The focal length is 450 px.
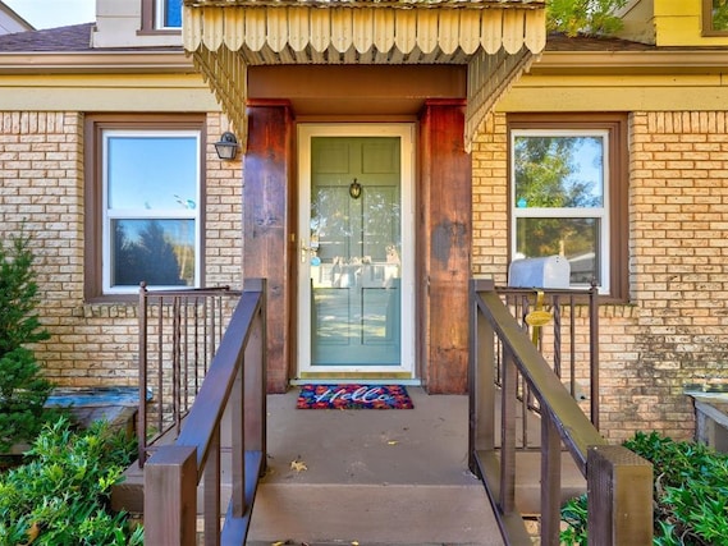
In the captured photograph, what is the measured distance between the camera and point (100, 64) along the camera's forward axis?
343 cm

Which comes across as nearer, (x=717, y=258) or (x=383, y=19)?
(x=383, y=19)

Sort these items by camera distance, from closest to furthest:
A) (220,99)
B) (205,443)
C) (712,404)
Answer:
1. (205,443)
2. (220,99)
3. (712,404)

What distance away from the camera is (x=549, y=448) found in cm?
149

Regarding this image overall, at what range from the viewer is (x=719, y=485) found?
242 cm

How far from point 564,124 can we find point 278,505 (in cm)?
350

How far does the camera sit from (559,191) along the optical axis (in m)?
3.82

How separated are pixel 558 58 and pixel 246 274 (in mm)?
2915

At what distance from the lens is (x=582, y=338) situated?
12.0ft

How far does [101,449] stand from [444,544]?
186cm

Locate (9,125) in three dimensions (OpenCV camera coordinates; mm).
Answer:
(-2797, -1160, 3471)

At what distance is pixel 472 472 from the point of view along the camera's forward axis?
216 cm

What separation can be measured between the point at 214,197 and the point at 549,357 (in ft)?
9.75

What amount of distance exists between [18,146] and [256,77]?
2.06m

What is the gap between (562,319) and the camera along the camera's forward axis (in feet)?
11.9

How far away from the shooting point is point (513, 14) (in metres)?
2.29

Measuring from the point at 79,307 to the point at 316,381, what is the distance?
196 cm

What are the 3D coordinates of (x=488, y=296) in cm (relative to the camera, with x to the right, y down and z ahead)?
(57, 11, 212)

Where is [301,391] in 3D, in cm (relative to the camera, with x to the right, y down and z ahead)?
(-48, 90, 342)

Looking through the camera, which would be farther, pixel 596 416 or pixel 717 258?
pixel 717 258

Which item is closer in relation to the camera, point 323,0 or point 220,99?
point 323,0

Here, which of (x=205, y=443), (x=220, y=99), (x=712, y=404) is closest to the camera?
(x=205, y=443)

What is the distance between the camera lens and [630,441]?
327cm
